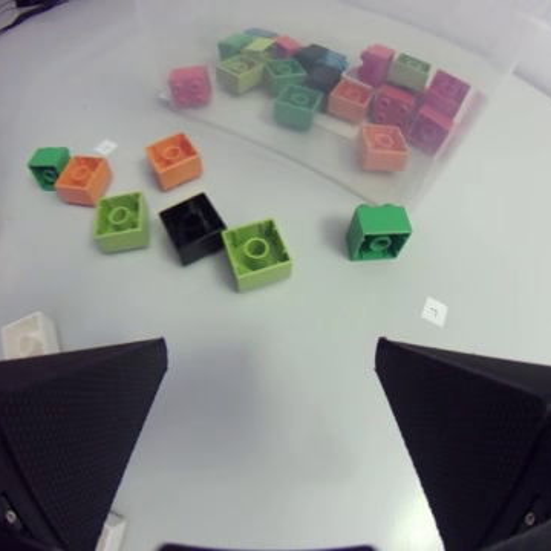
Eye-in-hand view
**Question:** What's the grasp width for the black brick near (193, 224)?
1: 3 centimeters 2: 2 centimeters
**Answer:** 1

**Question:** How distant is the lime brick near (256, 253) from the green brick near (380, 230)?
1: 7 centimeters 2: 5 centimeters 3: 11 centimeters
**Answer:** 1

